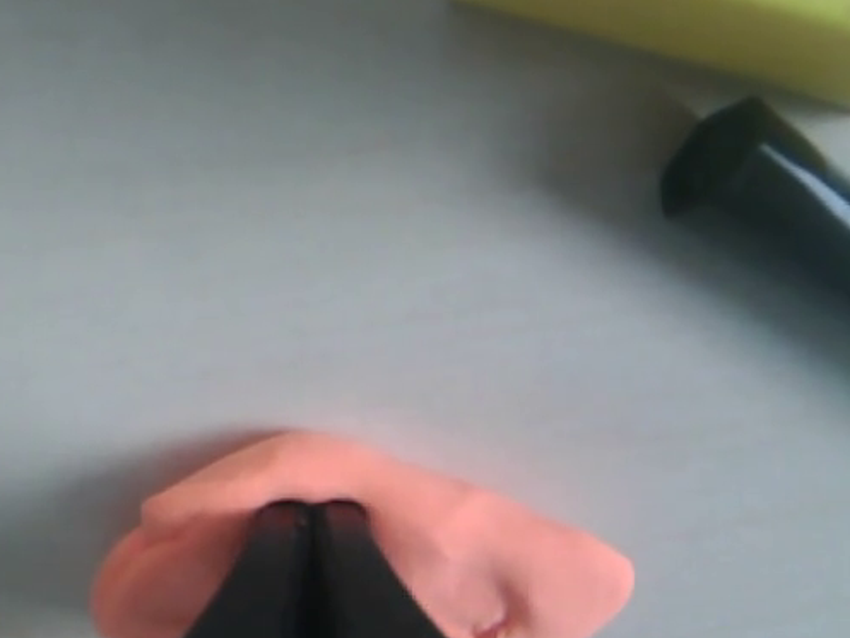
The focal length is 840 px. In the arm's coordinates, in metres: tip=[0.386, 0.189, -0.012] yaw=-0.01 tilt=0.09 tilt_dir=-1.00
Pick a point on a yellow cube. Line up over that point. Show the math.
Yellow cube: at (760, 16)
Spot straight below the gripper: (312, 550)
Gap right in the picture: about 0.041 m
Gap up in the picture: about 0.075 m
Picture right, in the arm's axes = (cos(yaw), sin(yaw)) = (cos(-0.01), sin(-0.01)) = (1.000, -0.010)
Picture up, in the arm's axes = (-sin(yaw), cos(yaw)) = (0.010, 1.000)
Move = gap right * picture right + gap up * picture up = 0.041 * (1.000, -0.010) + 0.075 * (0.010, 1.000) = (0.042, 0.075) m
Target = tip + move = (0.386, 0.189) + (0.042, 0.075) = (0.428, 0.264) m
Distance to move = sqrt(0.042^2 + 0.075^2) = 0.086 m
Lined up to begin with (within 0.02 m)? 0.086 >= 0.02, so no
